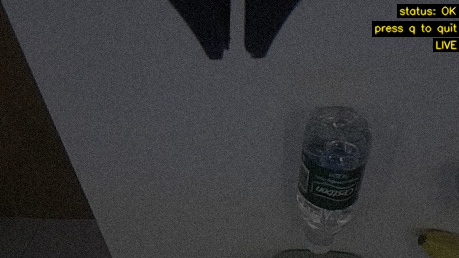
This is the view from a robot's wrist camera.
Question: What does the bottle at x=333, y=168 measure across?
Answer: 2.3 inches

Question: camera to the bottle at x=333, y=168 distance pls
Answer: 14.5 inches

